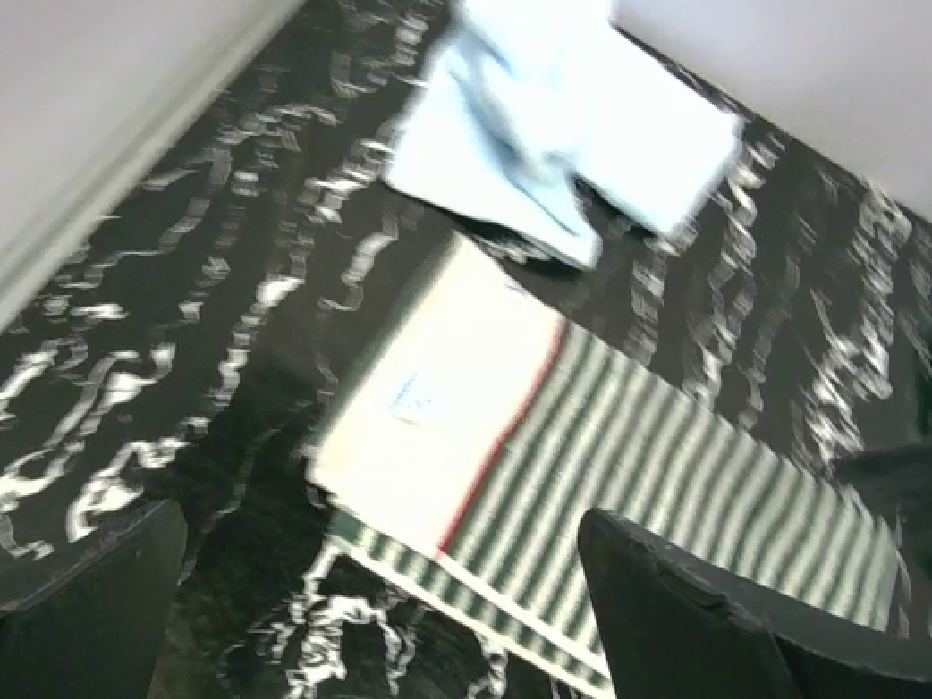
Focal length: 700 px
The straight-line distance between the gripper tips and the striped cloth seen at (605, 437) is 0.33 m.
Measured against the claw, the blue towel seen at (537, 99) lies right.
Depth-wise, along the approach, the blue towel lies in front of the fingers by 0.39 m.
